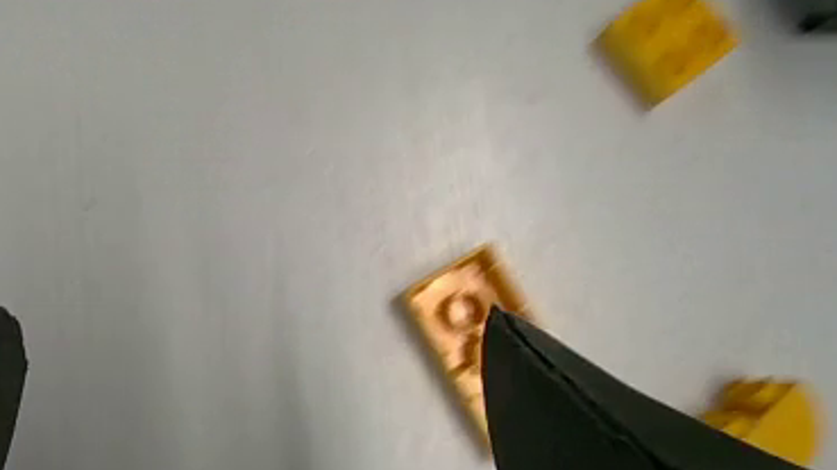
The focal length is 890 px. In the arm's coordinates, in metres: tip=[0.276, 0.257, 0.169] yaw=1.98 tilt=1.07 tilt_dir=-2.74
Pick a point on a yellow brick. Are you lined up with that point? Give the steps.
Yellow brick: at (674, 32)
Spot straight below the gripper: (268, 363)
Error right in the picture ≈ 0.135 m
Error up in the picture ≈ 0.108 m
Picture right, in the arm's axes = (cos(yaw), sin(yaw)) = (cos(1.98), sin(1.98)) = (-0.398, 0.917)
Picture up, in the arm's axes = (-sin(yaw), cos(yaw)) = (-0.917, -0.398)
Move = error right * picture right + error up * picture up = 0.135 * (-0.398, 0.917) + 0.108 * (-0.917, -0.398) = (-0.153, 0.081) m
Target = tip + move = (0.276, 0.257) + (-0.153, 0.081) = (0.123, 0.338) m
Length of the move = sqrt((-0.153)^2 + 0.081^2) = 0.173 m
Lined up (within 0.02 m)? 0.173 >= 0.02, so no
